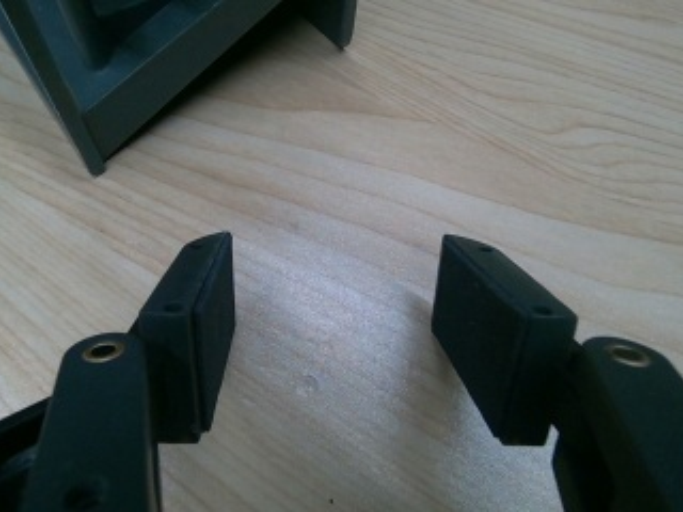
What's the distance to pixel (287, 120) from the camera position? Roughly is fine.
Pixel (287, 120) is at a depth of 14 centimetres.
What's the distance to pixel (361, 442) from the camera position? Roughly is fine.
Pixel (361, 442) is at a depth of 10 centimetres.
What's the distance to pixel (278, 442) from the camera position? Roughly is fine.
Pixel (278, 442) is at a depth of 10 centimetres.
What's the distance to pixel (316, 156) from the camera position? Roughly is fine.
Pixel (316, 156) is at a depth of 13 centimetres.
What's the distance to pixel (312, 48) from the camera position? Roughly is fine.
Pixel (312, 48) is at a depth of 16 centimetres.
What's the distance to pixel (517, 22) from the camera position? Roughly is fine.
Pixel (517, 22) is at a depth of 17 centimetres.
